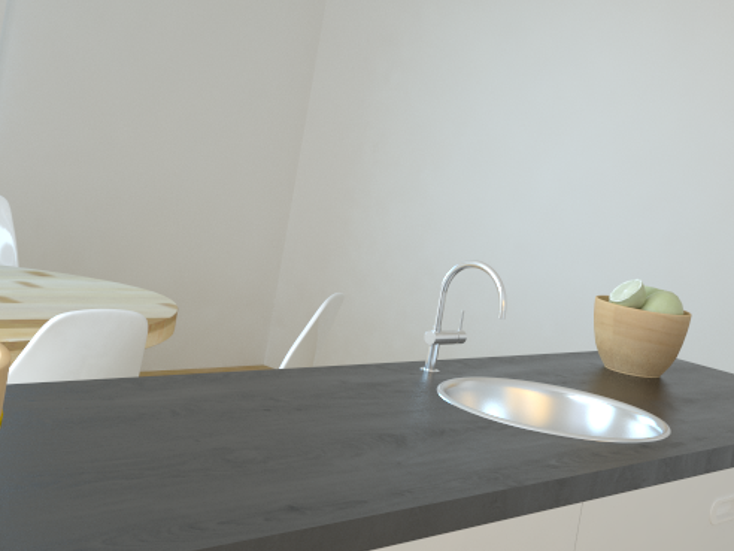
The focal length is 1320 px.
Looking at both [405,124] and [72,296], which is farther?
[405,124]

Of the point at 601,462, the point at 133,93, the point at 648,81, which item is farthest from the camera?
the point at 133,93

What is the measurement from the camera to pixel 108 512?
139cm

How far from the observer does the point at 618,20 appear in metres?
5.74

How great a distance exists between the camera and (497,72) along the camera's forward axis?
617cm

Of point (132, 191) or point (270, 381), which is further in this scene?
point (132, 191)

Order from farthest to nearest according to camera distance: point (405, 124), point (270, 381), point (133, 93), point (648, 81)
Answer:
point (405, 124) > point (133, 93) > point (648, 81) > point (270, 381)

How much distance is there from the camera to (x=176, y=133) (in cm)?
636

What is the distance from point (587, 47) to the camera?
19.2 ft

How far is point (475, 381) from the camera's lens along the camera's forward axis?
2.41 metres

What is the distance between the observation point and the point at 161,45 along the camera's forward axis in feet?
20.3

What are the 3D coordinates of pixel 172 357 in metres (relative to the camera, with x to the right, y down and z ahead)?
(-0.95, 0.39, 6.65)

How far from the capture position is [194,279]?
6645 mm

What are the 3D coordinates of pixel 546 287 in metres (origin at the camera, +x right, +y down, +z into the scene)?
(0.81, 0.05, 5.97)

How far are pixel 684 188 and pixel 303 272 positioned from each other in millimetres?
2234

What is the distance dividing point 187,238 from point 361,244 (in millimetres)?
863

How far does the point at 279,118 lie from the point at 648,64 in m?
2.06

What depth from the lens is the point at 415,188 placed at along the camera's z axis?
21.3ft

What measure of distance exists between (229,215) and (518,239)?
60.5 inches

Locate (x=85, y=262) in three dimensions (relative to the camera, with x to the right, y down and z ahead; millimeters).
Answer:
(-1269, -69, 6136)

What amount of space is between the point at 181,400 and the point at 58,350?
0.93 meters

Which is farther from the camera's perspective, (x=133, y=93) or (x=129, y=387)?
(x=133, y=93)

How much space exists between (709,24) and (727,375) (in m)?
2.88
